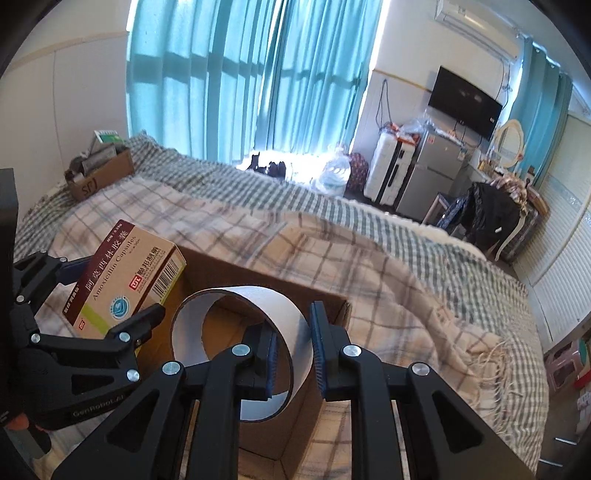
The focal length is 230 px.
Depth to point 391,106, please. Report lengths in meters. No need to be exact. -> approximately 1.61 meters
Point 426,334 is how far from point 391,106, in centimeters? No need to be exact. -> approximately 204 centimeters
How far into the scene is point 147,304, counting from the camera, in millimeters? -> approximately 128 millimeters
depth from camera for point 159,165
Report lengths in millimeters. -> approximately 542 millimeters
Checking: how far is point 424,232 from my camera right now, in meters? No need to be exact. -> approximately 0.60 meters
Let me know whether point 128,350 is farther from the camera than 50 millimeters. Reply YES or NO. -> YES
